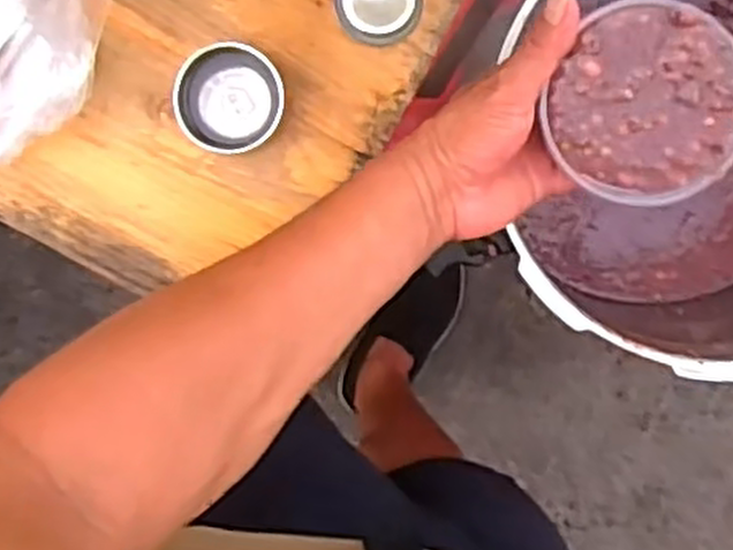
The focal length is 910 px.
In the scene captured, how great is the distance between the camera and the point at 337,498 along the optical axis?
72.3 cm

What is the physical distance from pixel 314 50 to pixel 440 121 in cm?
17.4

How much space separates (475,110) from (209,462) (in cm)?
22.7

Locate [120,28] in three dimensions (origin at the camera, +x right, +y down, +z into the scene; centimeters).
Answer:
(-17.1, -17.1, 60.2)

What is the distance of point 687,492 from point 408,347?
494 millimetres

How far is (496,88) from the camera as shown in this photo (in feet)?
1.57

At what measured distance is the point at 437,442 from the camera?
3.674ft

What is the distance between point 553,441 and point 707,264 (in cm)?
70.4

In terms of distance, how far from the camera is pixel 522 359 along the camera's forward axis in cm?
144.9

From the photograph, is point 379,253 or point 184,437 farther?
point 379,253

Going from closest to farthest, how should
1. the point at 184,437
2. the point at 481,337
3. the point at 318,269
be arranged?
the point at 184,437, the point at 318,269, the point at 481,337

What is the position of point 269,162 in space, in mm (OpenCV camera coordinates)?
(-71, -82, 639)

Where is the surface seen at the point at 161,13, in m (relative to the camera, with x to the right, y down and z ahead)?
(-0.143, -0.183, 0.607)

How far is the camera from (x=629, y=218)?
2.697ft

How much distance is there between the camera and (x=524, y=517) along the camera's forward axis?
89.2 cm

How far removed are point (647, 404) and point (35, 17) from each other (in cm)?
119.0

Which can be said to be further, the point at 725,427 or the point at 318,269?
the point at 725,427

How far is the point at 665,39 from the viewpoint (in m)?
0.48

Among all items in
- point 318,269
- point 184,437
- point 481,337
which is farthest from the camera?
point 481,337

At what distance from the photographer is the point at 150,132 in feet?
2.08

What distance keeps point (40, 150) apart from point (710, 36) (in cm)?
43.3

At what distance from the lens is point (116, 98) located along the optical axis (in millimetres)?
618
